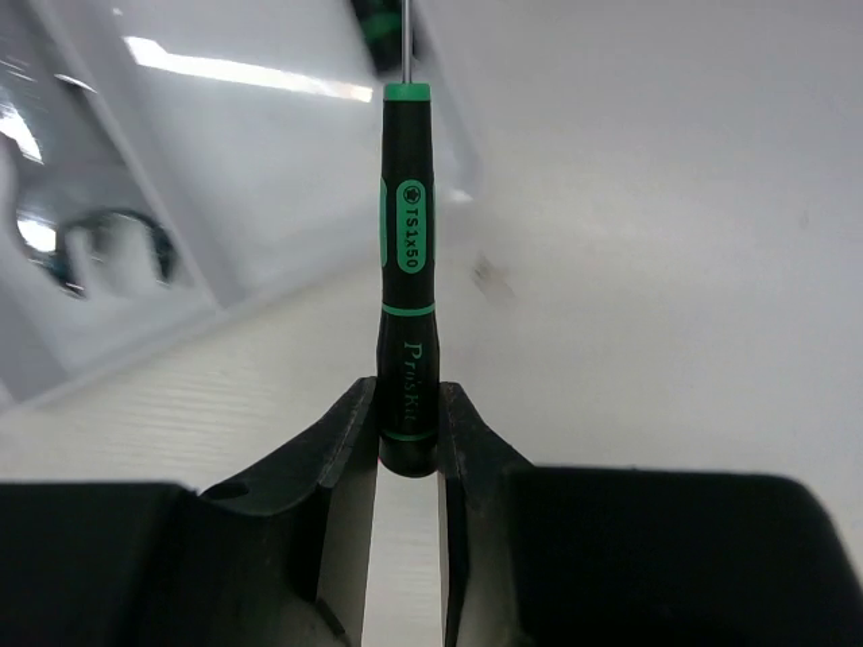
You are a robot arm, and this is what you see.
If the black green-marked screwdriver near (x=406, y=229) tows the wrench near (x=95, y=243) behind it, which way is the pair heading in the image, right or left?
A. left
B. right
B
Suppose the wrench near (x=95, y=243) and the black green-marked screwdriver near (x=406, y=229) were shifted, keeping their distances from the camera, so it looked straight through both. Which would be at the back, the black green-marked screwdriver near (x=406, y=229) or the wrench near (x=95, y=243)?
A. the wrench
B. the black green-marked screwdriver
A
In a re-render with exponential distance fog, which would show stronger contrast, the wrench near (x=95, y=243) or the black green-marked screwdriver near (x=406, y=229)?
A. the wrench
B. the black green-marked screwdriver
B
As a shutter curtain closes across the frame starting from the right, which is hidden last, the black green-marked screwdriver near (x=406, y=229) or the wrench near (x=95, y=243)?
A. the wrench
B. the black green-marked screwdriver
A
Turned upside down by a half turn, would the image show the tray near (x=202, y=162) in its right half?
A. no
B. yes
B
